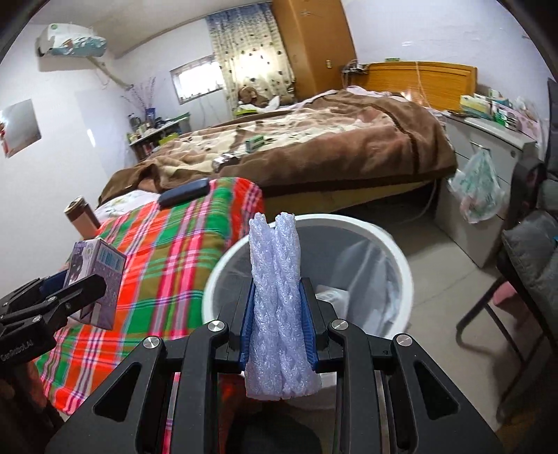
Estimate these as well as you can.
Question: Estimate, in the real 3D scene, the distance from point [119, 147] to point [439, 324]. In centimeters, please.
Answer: 295.4cm

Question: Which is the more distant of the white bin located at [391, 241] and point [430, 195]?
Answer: point [430, 195]

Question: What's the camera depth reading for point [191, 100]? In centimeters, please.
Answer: 230.2cm

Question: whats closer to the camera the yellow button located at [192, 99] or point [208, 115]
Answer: no yellow button visible

